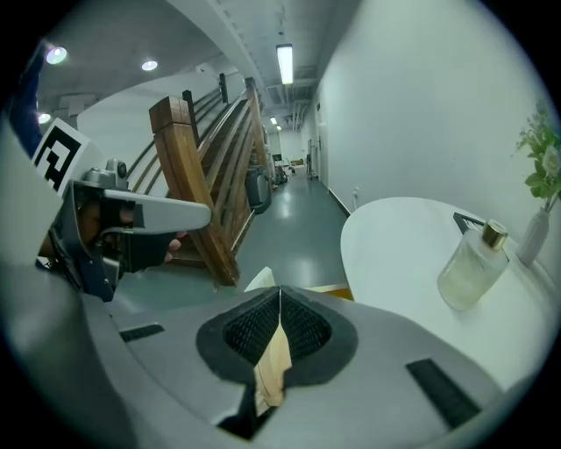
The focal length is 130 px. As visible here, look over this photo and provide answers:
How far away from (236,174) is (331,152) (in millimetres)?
1564

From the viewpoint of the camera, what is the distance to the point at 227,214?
1.250 m

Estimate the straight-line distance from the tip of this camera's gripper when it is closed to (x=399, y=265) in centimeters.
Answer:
17.7

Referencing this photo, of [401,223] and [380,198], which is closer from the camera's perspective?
[401,223]

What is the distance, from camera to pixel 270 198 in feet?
7.542

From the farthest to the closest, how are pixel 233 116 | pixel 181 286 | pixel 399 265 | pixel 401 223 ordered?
pixel 233 116 → pixel 181 286 → pixel 401 223 → pixel 399 265

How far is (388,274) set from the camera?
13.7cm

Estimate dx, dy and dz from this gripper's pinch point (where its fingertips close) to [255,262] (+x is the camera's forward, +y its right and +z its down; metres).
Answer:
(1.086, -0.220, 0.322)

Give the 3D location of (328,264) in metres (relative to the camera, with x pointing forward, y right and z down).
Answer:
(1.049, 0.408, 0.353)

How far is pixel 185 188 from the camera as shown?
1.897ft

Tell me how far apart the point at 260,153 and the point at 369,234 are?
2.464m

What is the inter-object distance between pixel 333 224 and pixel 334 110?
1.607 m

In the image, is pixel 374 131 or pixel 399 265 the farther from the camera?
pixel 374 131

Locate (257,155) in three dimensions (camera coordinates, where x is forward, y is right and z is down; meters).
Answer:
(2.266, -0.417, -1.233)

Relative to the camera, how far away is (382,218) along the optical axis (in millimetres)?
242

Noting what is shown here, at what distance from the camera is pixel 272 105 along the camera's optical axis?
303.0 cm

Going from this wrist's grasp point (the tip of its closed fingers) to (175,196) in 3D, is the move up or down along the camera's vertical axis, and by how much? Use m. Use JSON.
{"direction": "up", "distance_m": 0.192}

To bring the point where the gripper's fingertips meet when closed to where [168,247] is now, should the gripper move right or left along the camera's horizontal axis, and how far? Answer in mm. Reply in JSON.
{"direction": "left", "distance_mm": 118}

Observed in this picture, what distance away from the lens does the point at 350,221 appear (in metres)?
0.254

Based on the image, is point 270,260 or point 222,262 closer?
point 222,262

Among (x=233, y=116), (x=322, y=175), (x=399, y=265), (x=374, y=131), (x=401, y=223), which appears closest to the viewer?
(x=399, y=265)

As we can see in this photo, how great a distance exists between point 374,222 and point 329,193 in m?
2.411

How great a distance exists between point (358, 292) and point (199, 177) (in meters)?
0.811

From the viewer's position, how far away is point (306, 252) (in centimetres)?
121.8

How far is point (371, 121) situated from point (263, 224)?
161.2 centimetres

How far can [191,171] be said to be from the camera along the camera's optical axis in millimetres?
578

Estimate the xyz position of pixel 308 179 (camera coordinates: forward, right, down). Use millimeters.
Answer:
(3588, 797, -1222)
